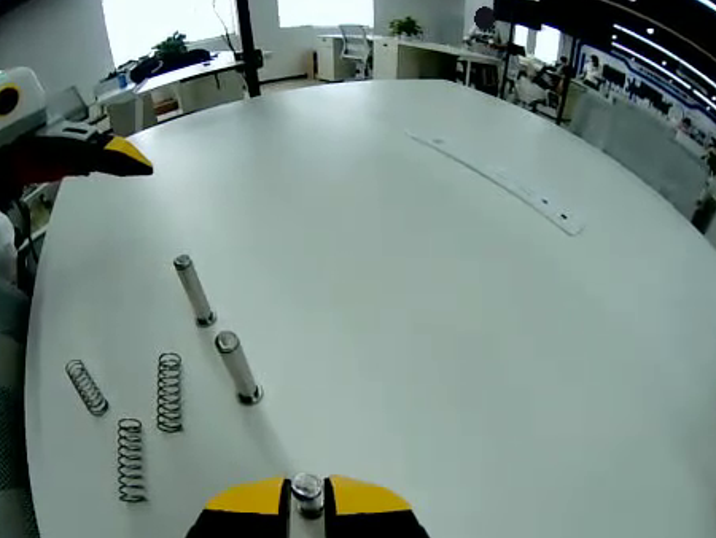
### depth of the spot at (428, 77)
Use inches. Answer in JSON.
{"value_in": 141.4}

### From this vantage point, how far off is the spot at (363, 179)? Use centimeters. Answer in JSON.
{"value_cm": 39.7}

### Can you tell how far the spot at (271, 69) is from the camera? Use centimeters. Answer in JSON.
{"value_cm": 416.0}

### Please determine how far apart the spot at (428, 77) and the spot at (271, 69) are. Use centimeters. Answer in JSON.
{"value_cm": 219.4}

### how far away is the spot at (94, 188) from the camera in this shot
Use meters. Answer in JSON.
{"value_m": 0.410}

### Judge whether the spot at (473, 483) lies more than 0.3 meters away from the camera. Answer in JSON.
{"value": false}

